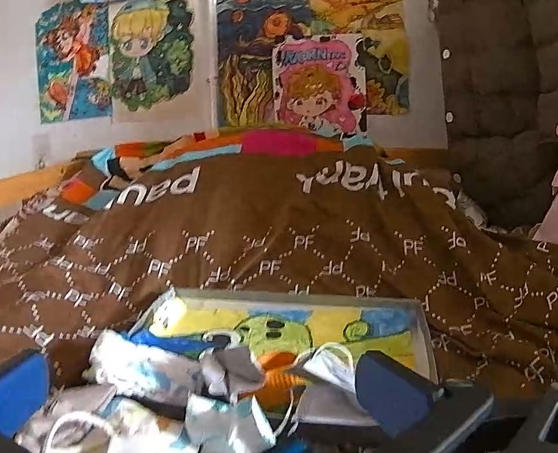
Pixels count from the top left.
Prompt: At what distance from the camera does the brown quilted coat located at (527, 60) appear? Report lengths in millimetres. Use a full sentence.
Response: The brown quilted coat located at (527, 60) has a depth from the camera of 791 mm.

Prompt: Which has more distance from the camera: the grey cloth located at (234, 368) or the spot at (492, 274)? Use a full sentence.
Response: Of the spot at (492, 274) and the grey cloth located at (234, 368), the camera is farther from the spot at (492, 274).

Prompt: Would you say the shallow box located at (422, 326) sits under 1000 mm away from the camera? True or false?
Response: true

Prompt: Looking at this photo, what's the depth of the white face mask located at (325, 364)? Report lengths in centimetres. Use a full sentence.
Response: In this image, the depth of the white face mask located at (325, 364) is roughly 41.6 cm.

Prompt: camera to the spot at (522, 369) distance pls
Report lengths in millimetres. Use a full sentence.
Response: The distance between the lens and the spot at (522, 369) is 464 mm.

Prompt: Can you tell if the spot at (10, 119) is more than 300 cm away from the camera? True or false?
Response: false

